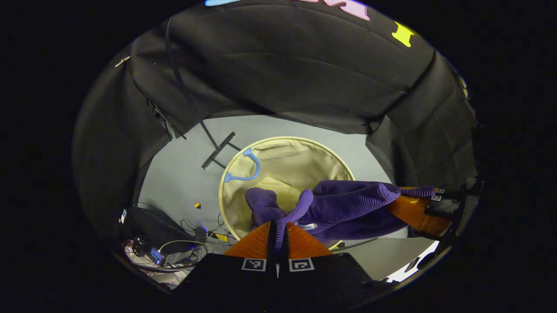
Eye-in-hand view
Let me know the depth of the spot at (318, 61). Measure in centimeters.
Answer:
39.8 centimeters
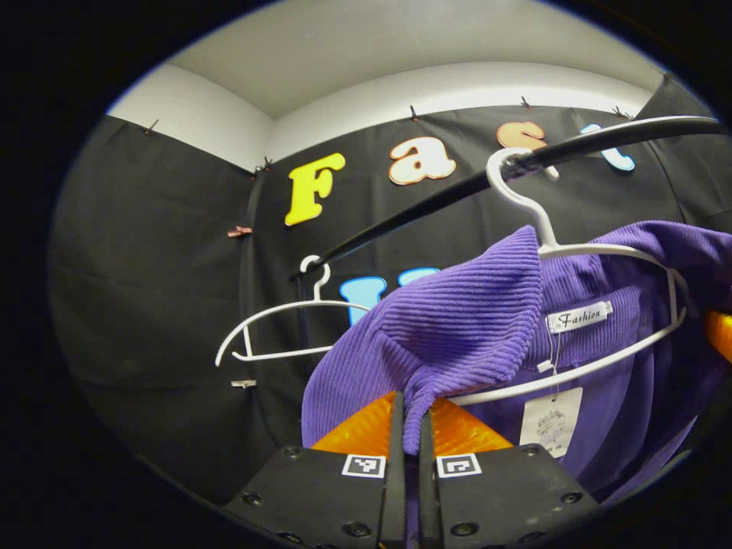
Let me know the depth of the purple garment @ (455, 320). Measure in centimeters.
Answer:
11.2 centimeters
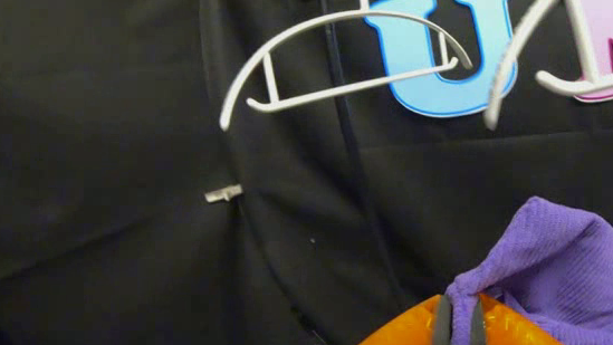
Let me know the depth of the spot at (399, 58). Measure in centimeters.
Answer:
70.4 centimeters
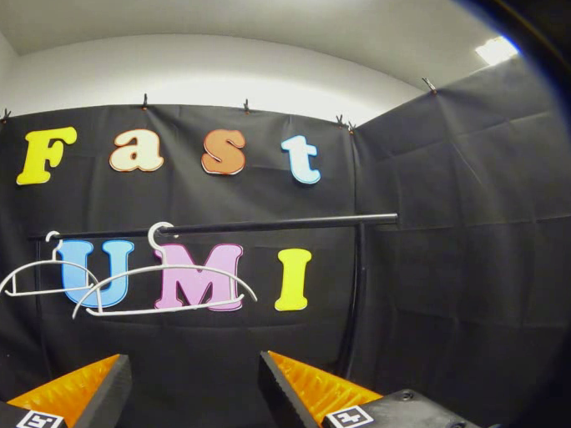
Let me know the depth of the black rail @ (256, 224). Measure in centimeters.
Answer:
44.0 centimeters
